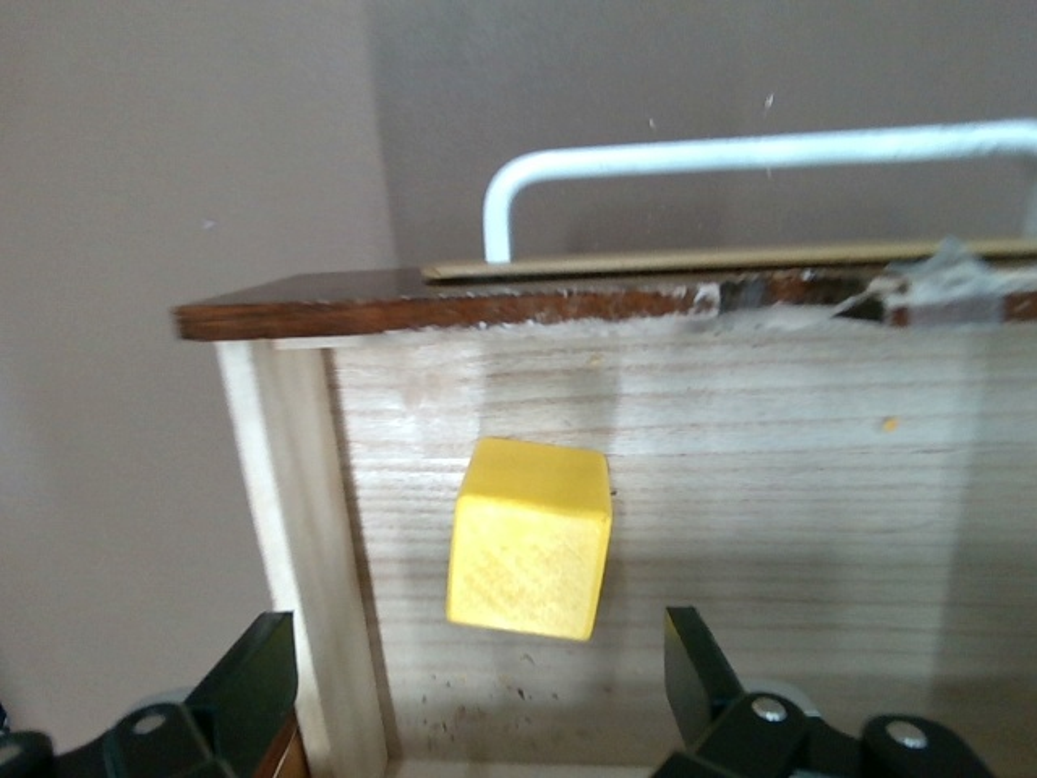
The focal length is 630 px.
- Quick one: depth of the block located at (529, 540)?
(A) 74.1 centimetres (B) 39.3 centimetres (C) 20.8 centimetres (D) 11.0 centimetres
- C
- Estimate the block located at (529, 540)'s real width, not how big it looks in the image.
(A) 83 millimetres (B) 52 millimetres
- B
